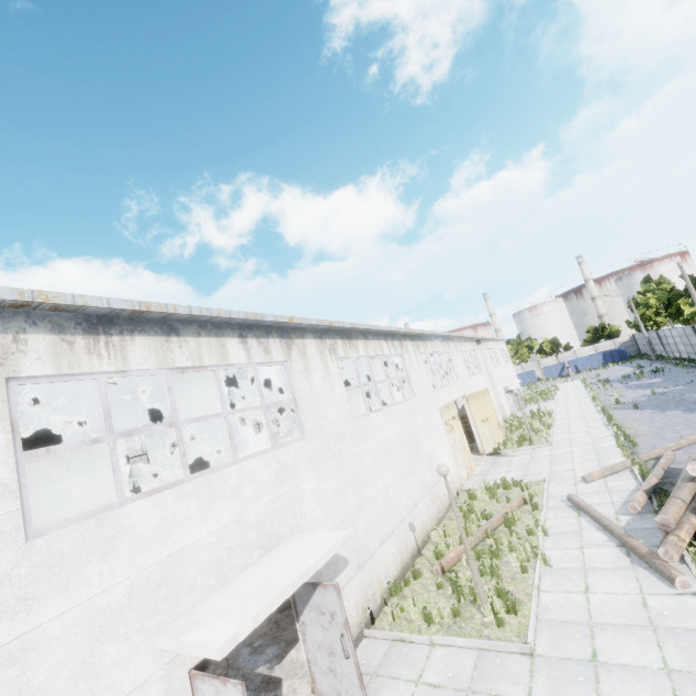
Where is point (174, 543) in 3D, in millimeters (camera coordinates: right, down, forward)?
(-2805, 3168, 5653)

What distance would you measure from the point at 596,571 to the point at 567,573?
2.12 ft

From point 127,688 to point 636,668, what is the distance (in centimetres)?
781

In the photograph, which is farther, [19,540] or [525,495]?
[525,495]

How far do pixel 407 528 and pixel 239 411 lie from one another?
7557 millimetres

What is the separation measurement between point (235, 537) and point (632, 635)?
7.54 metres

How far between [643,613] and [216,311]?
34.2ft

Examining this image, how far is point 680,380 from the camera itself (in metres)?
28.5

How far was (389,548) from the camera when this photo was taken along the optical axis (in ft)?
34.4

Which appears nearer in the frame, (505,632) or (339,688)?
(339,688)

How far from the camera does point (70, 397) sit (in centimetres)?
1371

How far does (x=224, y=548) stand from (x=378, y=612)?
209 inches

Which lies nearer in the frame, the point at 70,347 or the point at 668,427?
the point at 70,347

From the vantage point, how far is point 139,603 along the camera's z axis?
5.03 meters

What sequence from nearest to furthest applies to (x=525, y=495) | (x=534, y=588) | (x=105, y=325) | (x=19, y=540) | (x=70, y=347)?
(x=19, y=540)
(x=70, y=347)
(x=105, y=325)
(x=534, y=588)
(x=525, y=495)

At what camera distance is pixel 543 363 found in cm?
6650

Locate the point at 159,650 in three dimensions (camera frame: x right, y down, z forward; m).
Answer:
(-2.71, 4.36, 5.05)

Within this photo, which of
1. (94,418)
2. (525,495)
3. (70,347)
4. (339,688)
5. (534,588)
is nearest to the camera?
(70,347)

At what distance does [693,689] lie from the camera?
5.23 m

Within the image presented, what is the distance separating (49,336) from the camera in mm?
5167

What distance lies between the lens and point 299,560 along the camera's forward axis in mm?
6231

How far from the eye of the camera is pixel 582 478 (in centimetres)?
1379

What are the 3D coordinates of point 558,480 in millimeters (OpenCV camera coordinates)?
(8874, 5615, 14828)
